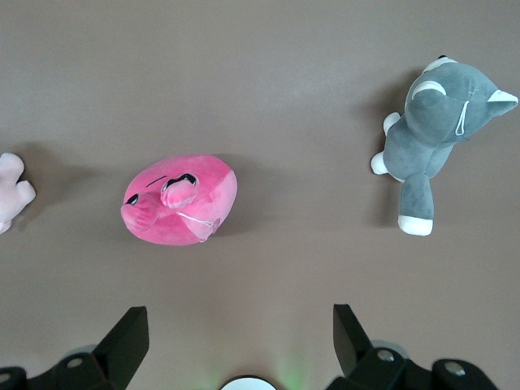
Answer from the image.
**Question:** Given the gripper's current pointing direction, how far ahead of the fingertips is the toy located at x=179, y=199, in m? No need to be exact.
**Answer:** 0.24

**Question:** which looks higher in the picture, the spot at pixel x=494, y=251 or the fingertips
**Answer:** the spot at pixel x=494, y=251

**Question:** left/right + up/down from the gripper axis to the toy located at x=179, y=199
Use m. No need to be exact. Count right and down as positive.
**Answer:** -0.09, -0.03

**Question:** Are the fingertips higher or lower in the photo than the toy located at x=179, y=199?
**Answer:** lower

